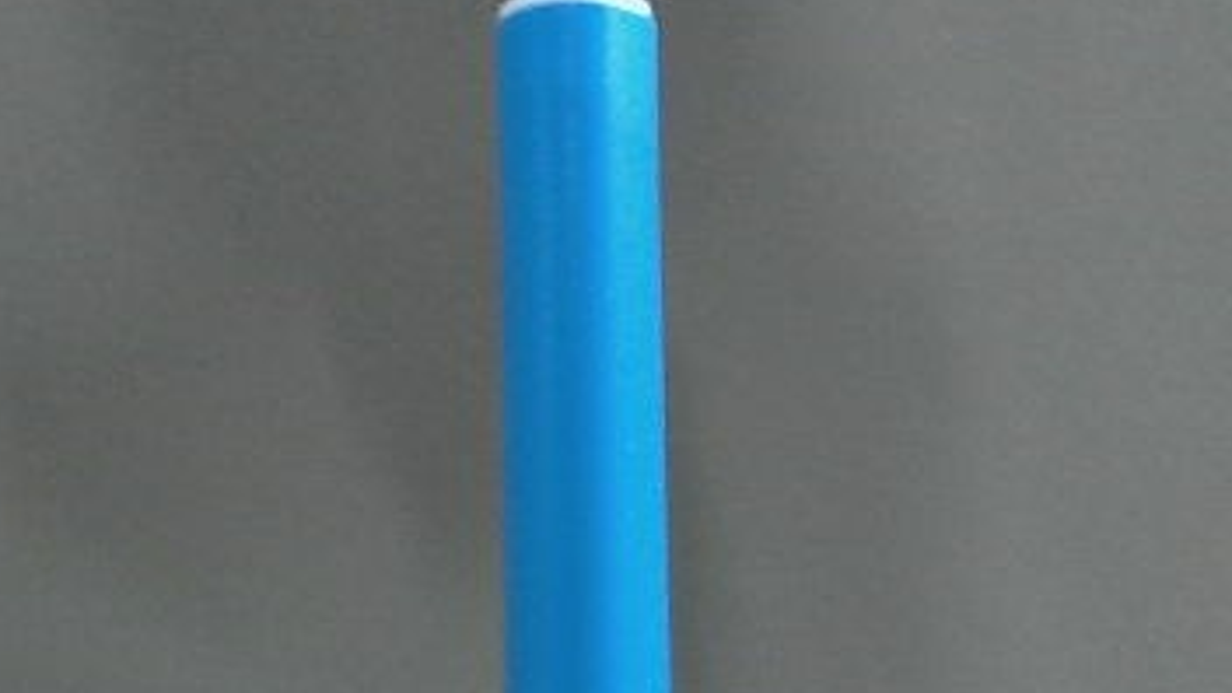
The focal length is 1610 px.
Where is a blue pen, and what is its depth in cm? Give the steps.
Location: (575, 43)
Opposite edges: (504, 496), (661, 493)
Apparent size = √((661 − 504)² + (496 − 493)²) = 157 px
Actual size ≈ 1.4 cm
Distance from the camera = focal length × actual size ÷ apparent size = 1610 × 1.4 ÷ 157 = 14.4 cm
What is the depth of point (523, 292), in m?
0.14
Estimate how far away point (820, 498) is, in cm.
24.9
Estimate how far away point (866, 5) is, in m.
0.25
